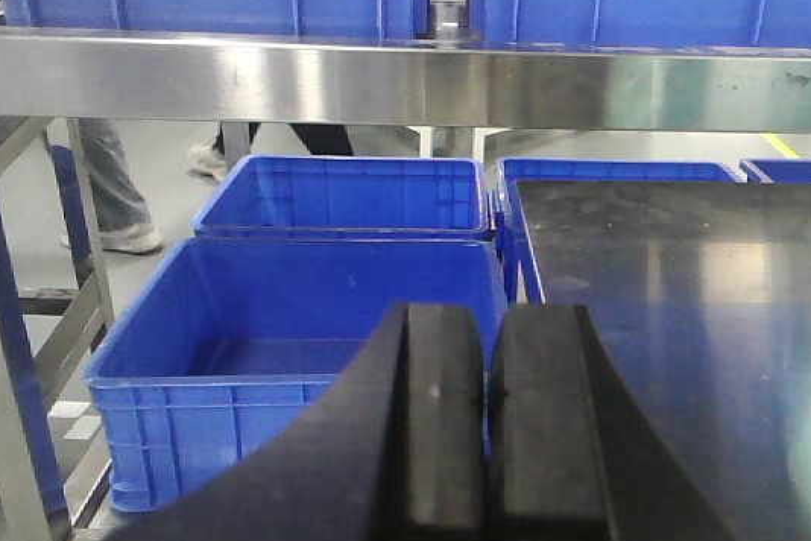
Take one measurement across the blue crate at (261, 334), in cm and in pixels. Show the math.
Actual span ≈ 47.3 cm
Opposite edges: (97, 406), (474, 242)
Span in pixels = sqrt((474 - 97)^2 + (406 - 242)^2) = 411 px
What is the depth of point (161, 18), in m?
0.586
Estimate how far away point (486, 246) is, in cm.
100.9
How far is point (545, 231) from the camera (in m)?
0.517
